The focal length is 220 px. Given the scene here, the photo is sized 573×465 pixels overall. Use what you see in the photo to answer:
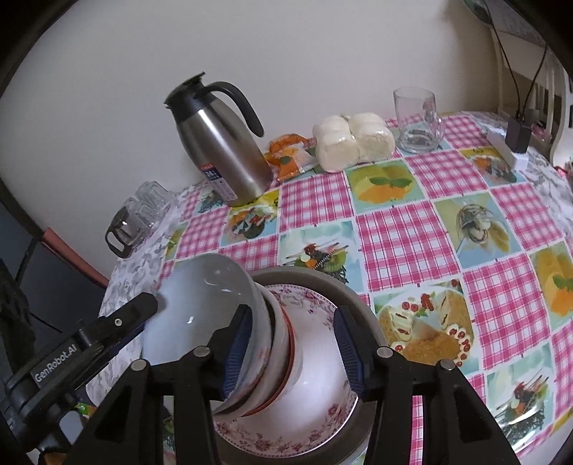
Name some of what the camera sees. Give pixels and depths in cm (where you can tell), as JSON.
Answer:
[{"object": "glass mug", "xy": [419, 122]}, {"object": "red-rimmed white bowl", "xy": [283, 358], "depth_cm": 13.2}, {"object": "pale bowl", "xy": [201, 304], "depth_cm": 16.1}]

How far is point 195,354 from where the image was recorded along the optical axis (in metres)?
0.07

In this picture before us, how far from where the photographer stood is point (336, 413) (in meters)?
0.15

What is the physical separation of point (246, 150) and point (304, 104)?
21.5cm

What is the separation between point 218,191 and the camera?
42.8 centimetres

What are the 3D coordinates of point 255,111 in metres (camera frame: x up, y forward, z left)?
(0.350, 0.460, 0.086)

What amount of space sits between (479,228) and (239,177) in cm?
41.7

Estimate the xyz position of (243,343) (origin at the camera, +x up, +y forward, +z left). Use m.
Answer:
(-0.043, 0.095, 0.022)

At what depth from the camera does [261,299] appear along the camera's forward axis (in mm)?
125

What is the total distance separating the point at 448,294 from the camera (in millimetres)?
206

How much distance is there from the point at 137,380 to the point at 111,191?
0.92 meters

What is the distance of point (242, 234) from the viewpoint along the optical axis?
393mm

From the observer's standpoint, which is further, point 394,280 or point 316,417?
point 394,280

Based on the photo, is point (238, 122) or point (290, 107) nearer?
point (238, 122)

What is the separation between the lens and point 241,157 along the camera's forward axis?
0.38m

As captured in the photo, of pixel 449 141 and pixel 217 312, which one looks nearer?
pixel 217 312

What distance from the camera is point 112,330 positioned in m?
0.10

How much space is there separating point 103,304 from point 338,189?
0.74 metres
